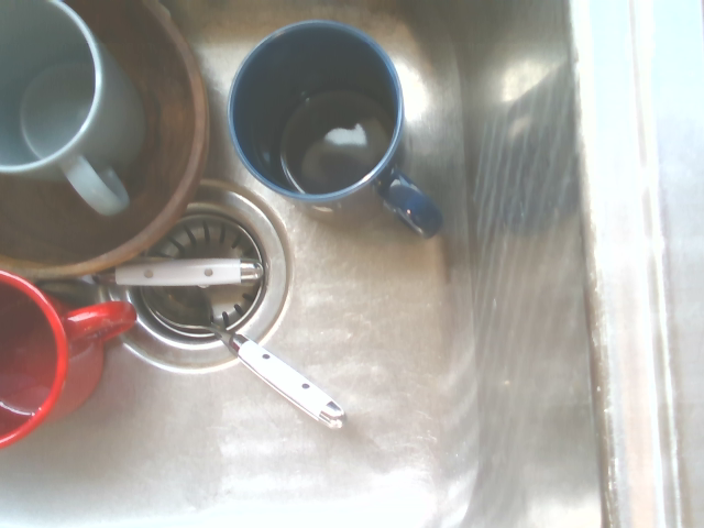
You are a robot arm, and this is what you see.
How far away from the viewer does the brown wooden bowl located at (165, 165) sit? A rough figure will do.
Around 434 millimetres
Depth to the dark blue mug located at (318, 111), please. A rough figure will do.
Around 424 millimetres
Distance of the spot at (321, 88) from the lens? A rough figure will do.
Around 411 millimetres
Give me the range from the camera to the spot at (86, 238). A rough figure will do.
Around 431 millimetres
